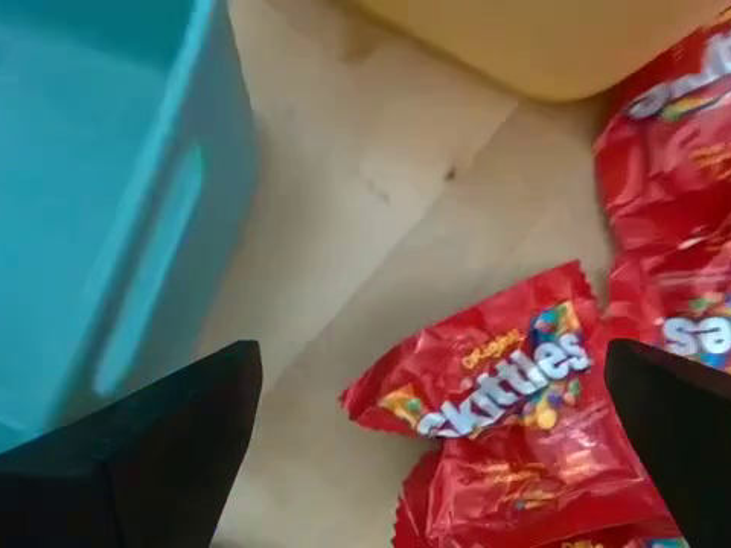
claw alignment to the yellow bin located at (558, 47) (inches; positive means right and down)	(+1, -3)
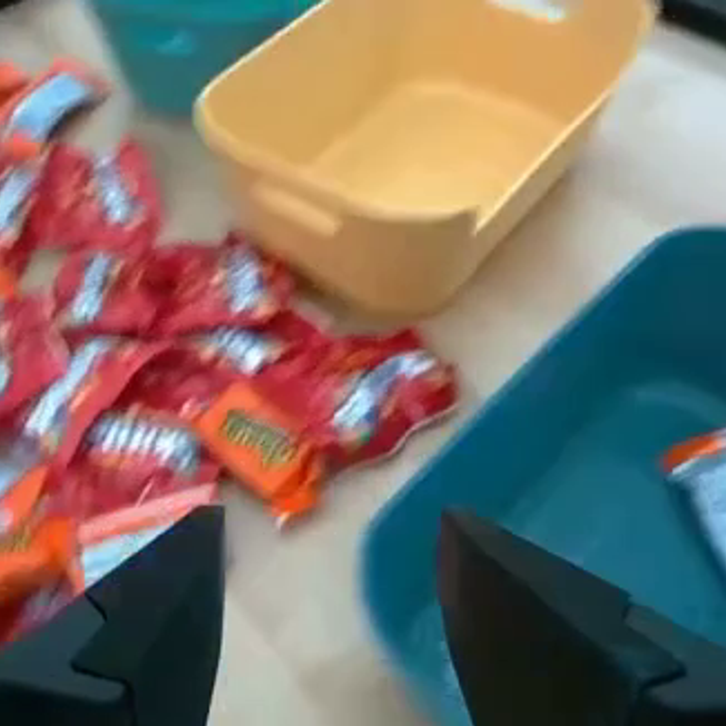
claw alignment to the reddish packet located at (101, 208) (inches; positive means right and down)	(-4, -1)
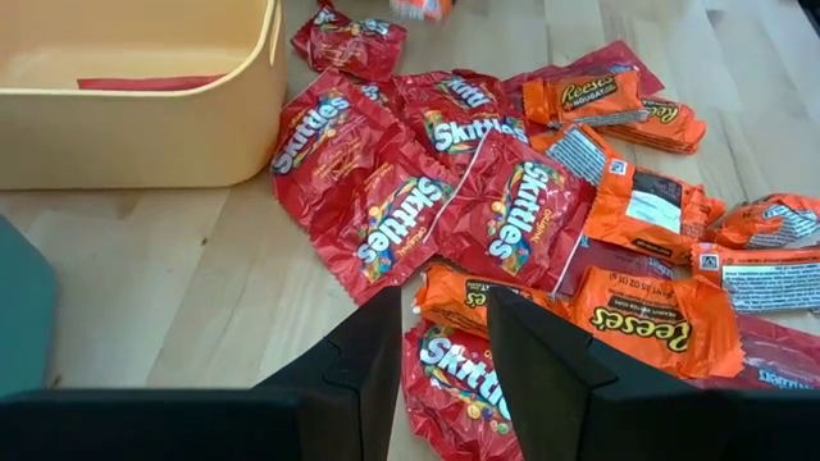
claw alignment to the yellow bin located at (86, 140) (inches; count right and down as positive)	(-6, -1)
